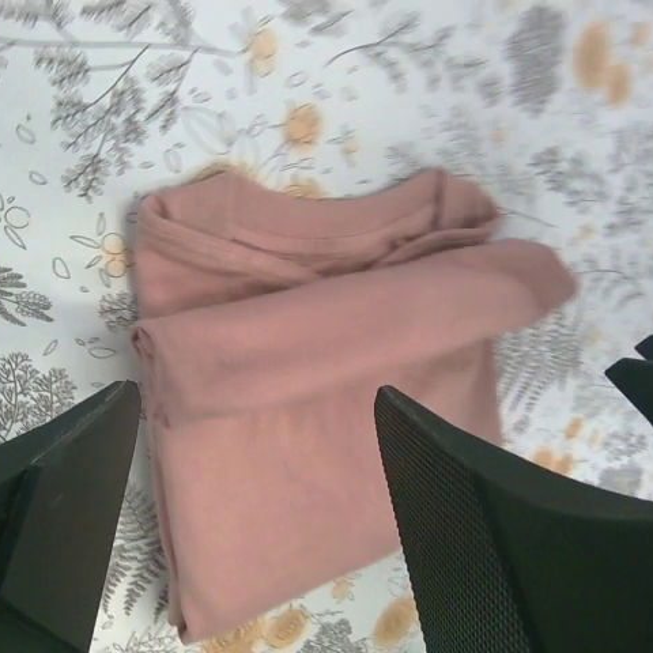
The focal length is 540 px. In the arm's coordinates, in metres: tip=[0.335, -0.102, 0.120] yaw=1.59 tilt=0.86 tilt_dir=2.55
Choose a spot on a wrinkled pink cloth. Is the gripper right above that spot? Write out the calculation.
Wrinkled pink cloth: at (287, 306)
Going straight down, the gripper lands at: (176, 357)
Error right in the picture ≈ 0.049 m
Error up in the picture ≈ 0.014 m
Picture right, in the arm's axes = (cos(yaw), sin(yaw)) = (cos(1.59), sin(1.59)) = (-0.019, 1.000)
Picture up, in the arm's axes = (-sin(yaw), cos(yaw)) = (-1.000, -0.019)
Move = error right × picture right + error up × picture up = 0.049 × (-0.019, 1.000) + 0.014 × (-1.000, -0.019) = (-0.015, 0.049) m
Target = tip + move = (0.335, -0.102) + (-0.015, 0.049) = (0.320, -0.053) m
Distance to move = √((-0.015)² + 0.049²) = 0.051 m
Lined up (within 0.02 m)? 0.051 ≥ 0.02, so no
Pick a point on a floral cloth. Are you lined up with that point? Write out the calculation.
Floral cloth: at (6, 129)
Going straight down, the gripper lands at: (176, 357)
Error right in the picture ≈ -0.043 m
Error up in the picture ≈ 0.079 m
Picture right, in the arm's axes = (cos(yaw), sin(yaw)) = (cos(1.59), sin(1.59)) = (-0.019, 1.000)
Picture up, in the arm's axes = (-sin(yaw), cos(yaw)) = (-1.000, -0.019)
Move = error right × picture right + error up × picture up = -0.043 × (-0.019, 1.000) + 0.079 × (-1.000, -0.019) = (-0.078, -0.045) m
Target = tip + move = (0.335, -0.102) + (-0.078, -0.045) = (0.257, -0.147) m
Distance to move = √((-0.078)² + (-0.045)²) = 0.090 m
Lined up (within 0.02 m)? 0.090 ≥ 0.02, so no
